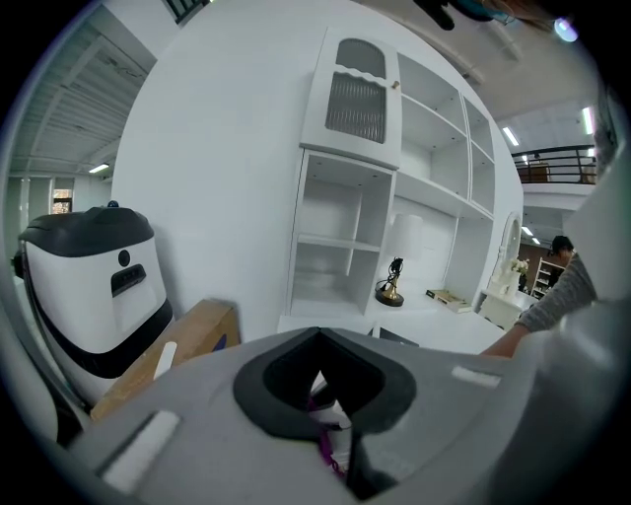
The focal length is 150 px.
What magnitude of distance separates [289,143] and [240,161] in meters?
0.224

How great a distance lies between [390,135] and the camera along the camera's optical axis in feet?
1.143

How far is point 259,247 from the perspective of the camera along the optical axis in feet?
2.062

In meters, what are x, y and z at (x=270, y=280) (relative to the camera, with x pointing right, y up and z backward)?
(-0.221, -0.123, -0.669)

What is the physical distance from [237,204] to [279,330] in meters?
0.528

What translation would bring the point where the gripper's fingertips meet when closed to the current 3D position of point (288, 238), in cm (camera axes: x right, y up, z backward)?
(-8.9, 9.8, -29.0)

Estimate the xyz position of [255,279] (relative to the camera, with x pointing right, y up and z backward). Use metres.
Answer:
(-0.292, -0.119, -0.661)

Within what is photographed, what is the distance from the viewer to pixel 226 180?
0.547 m

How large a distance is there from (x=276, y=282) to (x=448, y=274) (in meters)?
1.036

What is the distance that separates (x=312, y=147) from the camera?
0.344m

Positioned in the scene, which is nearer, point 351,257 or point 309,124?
point 309,124

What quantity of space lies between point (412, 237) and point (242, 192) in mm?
713

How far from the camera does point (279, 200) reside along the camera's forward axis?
0.592m

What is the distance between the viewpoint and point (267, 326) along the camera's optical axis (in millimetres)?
728

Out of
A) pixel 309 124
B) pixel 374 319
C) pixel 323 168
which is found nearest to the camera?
pixel 309 124

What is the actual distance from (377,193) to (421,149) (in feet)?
1.650

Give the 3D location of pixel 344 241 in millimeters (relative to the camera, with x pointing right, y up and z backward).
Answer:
(87, 44, -486)

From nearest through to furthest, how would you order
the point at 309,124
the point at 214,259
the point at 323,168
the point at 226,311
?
the point at 309,124, the point at 323,168, the point at 226,311, the point at 214,259

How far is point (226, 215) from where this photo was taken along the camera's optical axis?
58.1cm

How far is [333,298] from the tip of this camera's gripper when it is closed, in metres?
0.497

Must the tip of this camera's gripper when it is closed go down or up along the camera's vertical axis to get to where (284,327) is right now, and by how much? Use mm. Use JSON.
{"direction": "down", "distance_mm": 156}

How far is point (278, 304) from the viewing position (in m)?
0.701

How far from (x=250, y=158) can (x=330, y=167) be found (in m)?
0.369

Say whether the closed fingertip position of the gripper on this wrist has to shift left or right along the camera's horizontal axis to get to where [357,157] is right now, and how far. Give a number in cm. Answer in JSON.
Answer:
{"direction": "right", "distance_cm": 10.0}

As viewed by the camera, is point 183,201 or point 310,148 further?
point 183,201

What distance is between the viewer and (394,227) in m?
0.555

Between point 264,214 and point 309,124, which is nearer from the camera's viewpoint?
point 309,124
